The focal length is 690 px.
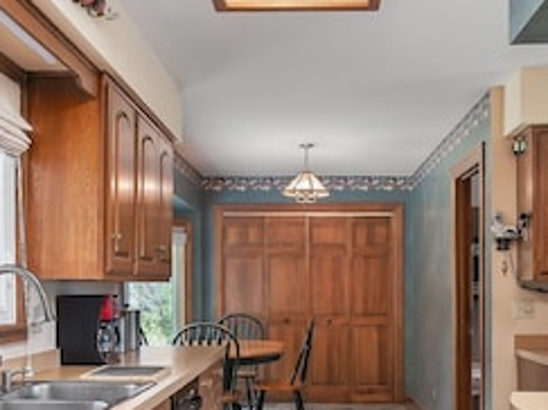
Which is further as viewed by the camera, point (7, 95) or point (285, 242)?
point (285, 242)

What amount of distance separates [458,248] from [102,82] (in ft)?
10.4

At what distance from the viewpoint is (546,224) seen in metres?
3.85

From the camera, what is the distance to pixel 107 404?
6.97 ft

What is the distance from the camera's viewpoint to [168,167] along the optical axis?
4.28m

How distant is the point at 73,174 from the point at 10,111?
0.37m

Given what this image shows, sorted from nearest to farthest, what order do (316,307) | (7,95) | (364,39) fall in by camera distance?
(7,95) < (364,39) < (316,307)

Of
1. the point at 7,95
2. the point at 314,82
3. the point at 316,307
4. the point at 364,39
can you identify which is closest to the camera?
the point at 7,95

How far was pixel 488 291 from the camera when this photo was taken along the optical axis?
4232 millimetres

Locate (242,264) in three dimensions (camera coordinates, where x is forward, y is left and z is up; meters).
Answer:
(7.57, 0.33, -0.68)

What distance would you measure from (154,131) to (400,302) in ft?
14.0

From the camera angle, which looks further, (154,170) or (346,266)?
(346,266)

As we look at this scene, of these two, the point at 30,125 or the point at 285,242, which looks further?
the point at 285,242

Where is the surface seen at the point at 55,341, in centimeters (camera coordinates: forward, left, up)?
(314, 97, -62)

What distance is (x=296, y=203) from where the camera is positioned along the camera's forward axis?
300 inches

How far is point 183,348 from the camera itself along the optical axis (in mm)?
4249

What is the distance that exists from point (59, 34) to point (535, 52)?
2.41 m

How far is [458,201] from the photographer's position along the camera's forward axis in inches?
208

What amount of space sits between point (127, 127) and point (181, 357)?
48.2 inches

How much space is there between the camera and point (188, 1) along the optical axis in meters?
3.16

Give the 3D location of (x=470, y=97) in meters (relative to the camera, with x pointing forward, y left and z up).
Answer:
(4.56, -1.30, 0.69)

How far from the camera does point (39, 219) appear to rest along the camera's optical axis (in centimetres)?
297

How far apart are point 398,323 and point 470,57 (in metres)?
4.13
